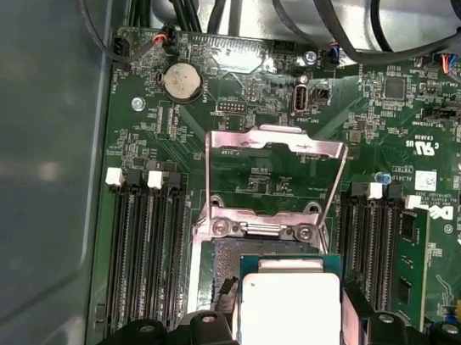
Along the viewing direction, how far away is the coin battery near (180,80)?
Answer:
18.5 centimetres
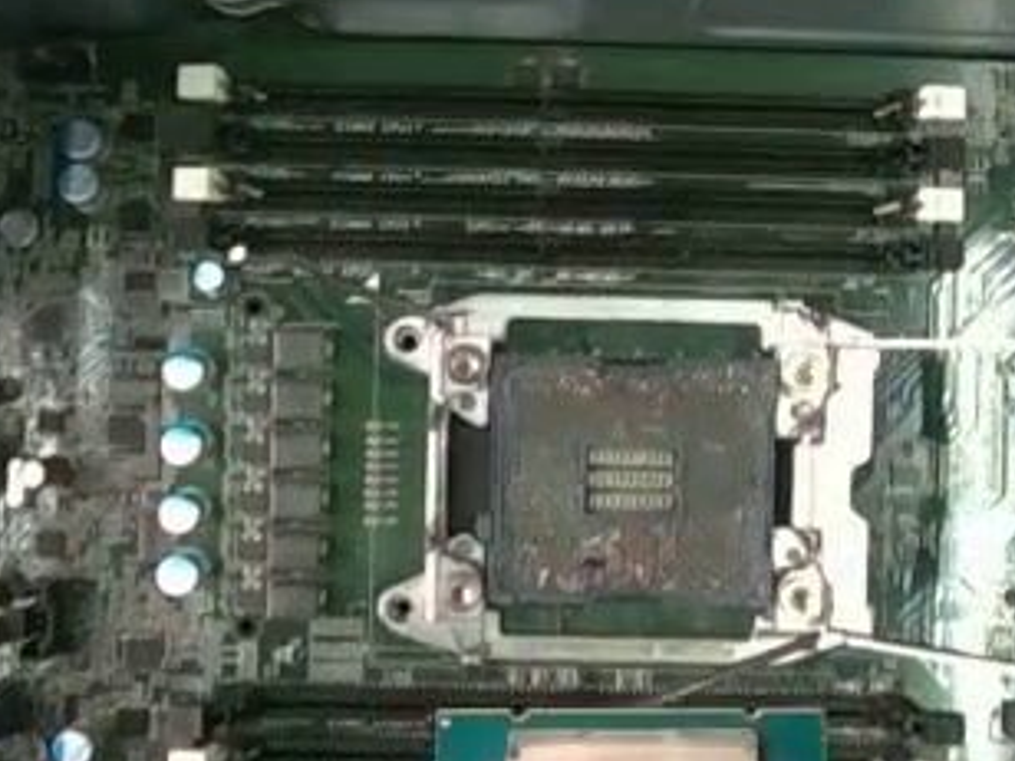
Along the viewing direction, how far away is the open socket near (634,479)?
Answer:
27.1 centimetres
